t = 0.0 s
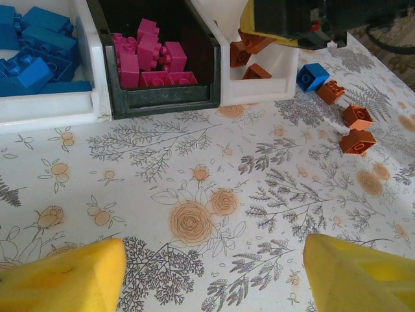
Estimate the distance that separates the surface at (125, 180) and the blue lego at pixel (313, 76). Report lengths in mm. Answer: About 328 millimetres, straight-line.
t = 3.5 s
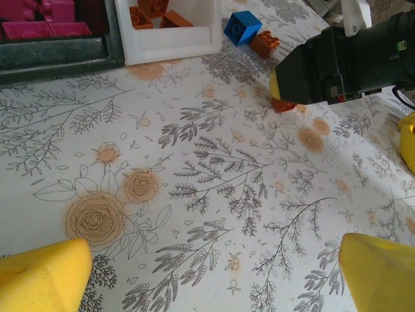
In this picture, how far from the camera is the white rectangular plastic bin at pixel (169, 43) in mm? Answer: Depth: 251 millimetres.
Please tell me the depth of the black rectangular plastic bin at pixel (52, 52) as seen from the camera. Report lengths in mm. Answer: Approximately 190 millimetres.
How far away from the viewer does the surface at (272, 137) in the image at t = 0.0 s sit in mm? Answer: The depth is 333 millimetres.
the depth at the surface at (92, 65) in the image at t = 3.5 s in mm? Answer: Looks like 212 millimetres.
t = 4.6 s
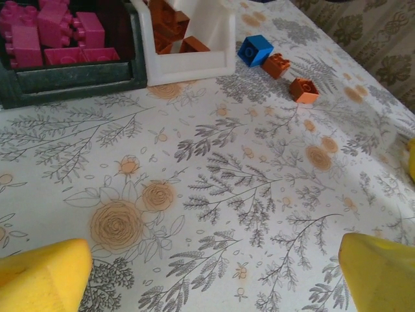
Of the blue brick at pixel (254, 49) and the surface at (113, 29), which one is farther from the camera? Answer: the blue brick at pixel (254, 49)
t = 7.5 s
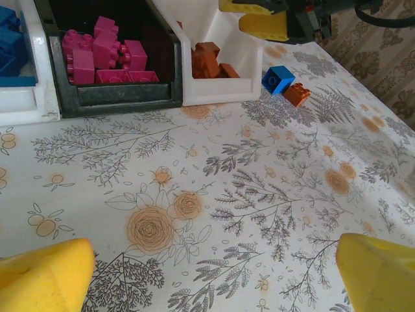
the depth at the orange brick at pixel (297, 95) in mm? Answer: It's 414 millimetres away.
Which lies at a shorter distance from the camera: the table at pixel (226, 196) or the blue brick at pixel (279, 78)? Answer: The table, it seems.
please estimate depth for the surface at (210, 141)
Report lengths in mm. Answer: I'd say 302 millimetres.
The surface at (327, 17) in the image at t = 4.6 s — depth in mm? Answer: The depth is 625 millimetres.
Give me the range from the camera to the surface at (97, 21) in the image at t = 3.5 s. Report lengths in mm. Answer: It's roughly 218 millimetres from the lens.
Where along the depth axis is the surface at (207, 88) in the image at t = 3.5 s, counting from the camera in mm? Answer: The camera is 295 millimetres from the surface at (207, 88) in the image at t = 3.5 s.
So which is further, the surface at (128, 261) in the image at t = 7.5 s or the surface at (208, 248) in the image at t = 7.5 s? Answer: The farther one is the surface at (208, 248) in the image at t = 7.5 s.
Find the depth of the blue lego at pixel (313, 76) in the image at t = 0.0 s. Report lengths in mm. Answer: About 400 millimetres from the camera.
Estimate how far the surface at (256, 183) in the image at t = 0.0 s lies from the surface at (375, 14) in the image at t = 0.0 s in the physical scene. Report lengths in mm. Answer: Just about 188 millimetres.
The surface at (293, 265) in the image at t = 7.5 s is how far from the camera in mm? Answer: It's roughly 243 millimetres from the lens.
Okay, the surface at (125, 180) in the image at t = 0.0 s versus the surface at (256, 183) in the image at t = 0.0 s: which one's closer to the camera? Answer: The surface at (125, 180) in the image at t = 0.0 s is closer.
